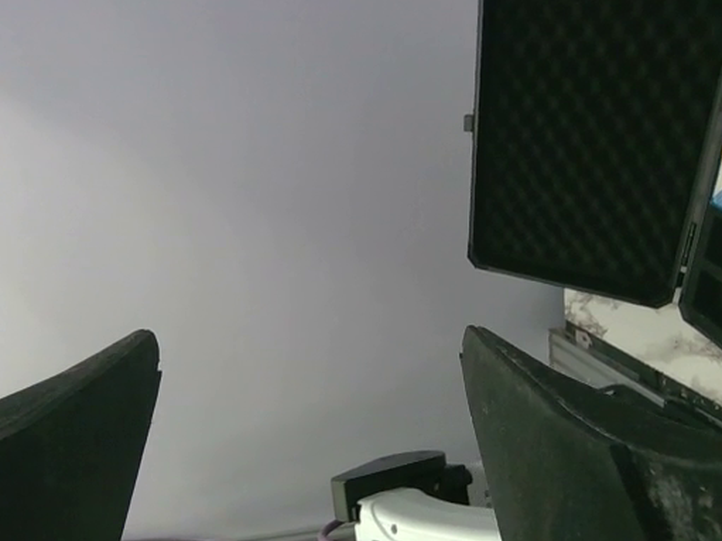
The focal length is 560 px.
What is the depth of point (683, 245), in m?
0.509
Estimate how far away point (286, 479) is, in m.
0.921
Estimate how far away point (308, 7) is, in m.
0.799
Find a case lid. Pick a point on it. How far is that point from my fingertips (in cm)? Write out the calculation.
Where the fingertips would meet: pixel (310, 335), depth ≈ 14.9 cm
Case lid: pixel (608, 26), depth ≈ 48.3 cm
Ahead = object depth − fingertip depth = 48.3 − 14.9 = 33.4 cm
Right of the fingertips ≈ 24.9 cm
Down from the fingertips ≈ -22.8 cm
Straight-line distance = √(ahead² + right² + down²) = √(33.4² + 24.9² + (-22.8)²) = 47.5 cm
